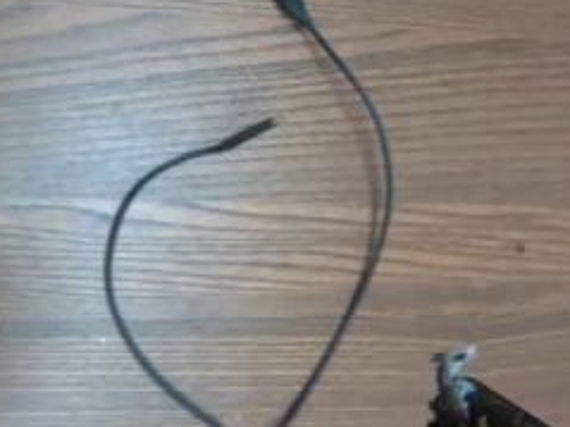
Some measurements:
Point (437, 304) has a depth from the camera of 55.2 cm.
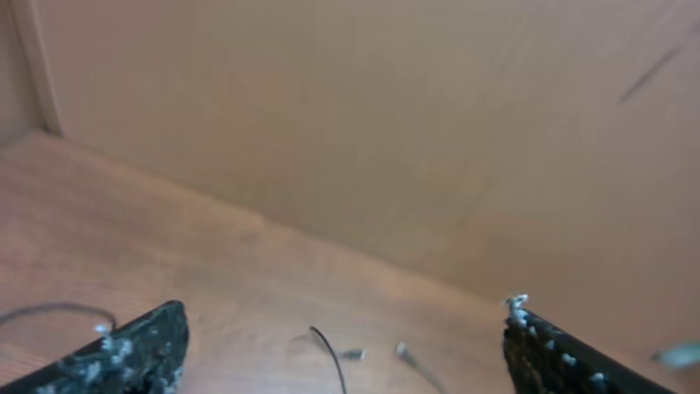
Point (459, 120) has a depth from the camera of 56.5 cm.
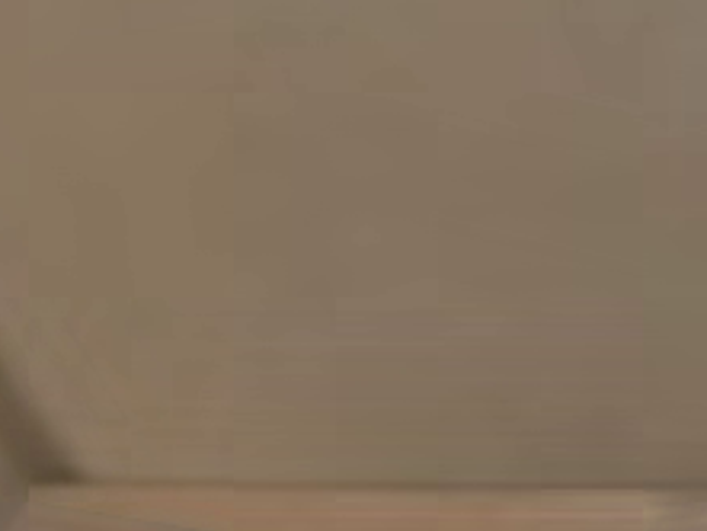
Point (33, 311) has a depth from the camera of 73.8 cm.
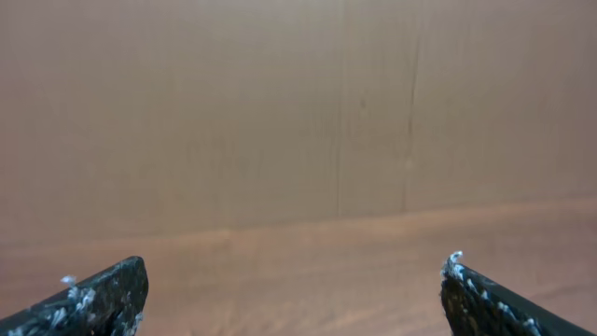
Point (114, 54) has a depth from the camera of 50.4 cm.
